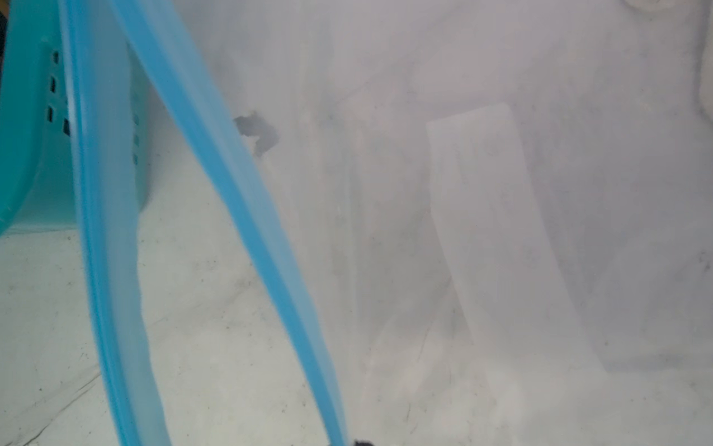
Query: Please determine how far apart point (414, 309) and the zip-top bag @ (572, 215) are. In metres, please.
Result: That's roughly 0.090 m.
Query: How far are the white label @ (502, 232) and point (685, 191) from each other (metres)?
Result: It comes to 0.088 m.
Query: What's nearer the camera in this picture, point (698, 413) or point (20, 353)?
Result: point (698, 413)
Query: How much distance lies between point (20, 353) and point (698, 413), point to point (metres)?
Result: About 0.346 m.
